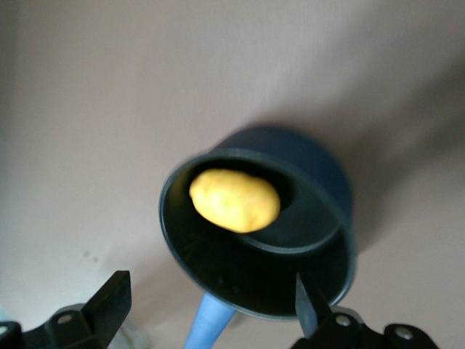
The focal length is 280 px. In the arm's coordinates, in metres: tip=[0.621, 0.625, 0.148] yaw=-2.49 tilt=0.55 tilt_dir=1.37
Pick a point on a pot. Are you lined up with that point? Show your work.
Pot: pixel (327, 182)
Where the gripper would land: (263, 204)
Offset right in the picture: about 0.047 m
Offset up in the picture: about 0.031 m
Picture right, in the arm's axes = (cos(yaw), sin(yaw)) = (cos(-2.49), sin(-2.49)) = (-0.795, -0.606)
Picture up, in the arm's axes = (-sin(yaw), cos(yaw)) = (0.606, -0.795)
Move = offset right * picture right + offset up * picture up = 0.047 * (-0.795, -0.606) + 0.031 * (0.606, -0.795) = (-0.019, -0.053) m
Target = tip + move = (0.621, 0.625) + (-0.019, -0.053) = (0.602, 0.572) m
Length of the move = sqrt((-0.019)^2 + (-0.053)^2) = 0.056 m
Lined up (within 0.02 m)? 0.056 >= 0.02, so no
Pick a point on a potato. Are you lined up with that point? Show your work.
Potato: pixel (234, 201)
Where the gripper would land: (263, 204)
Offset right in the picture: about -0.021 m
Offset up in the picture: about 0.004 m
Picture right, in the arm's axes = (cos(yaw), sin(yaw)) = (cos(-2.49), sin(-2.49)) = (-0.795, -0.606)
Picture up, in the arm's axes = (-sin(yaw), cos(yaw)) = (0.606, -0.795)
Move = offset right * picture right + offset up * picture up = -0.021 * (-0.795, -0.606) + 0.004 * (0.606, -0.795) = (0.019, 0.010) m
Target = tip + move = (0.621, 0.625) + (0.019, 0.010) = (0.640, 0.635) m
Length of the move = sqrt(0.019^2 + 0.010^2) = 0.021 m
Lined up (within 0.02 m)? 0.021 >= 0.02, so no
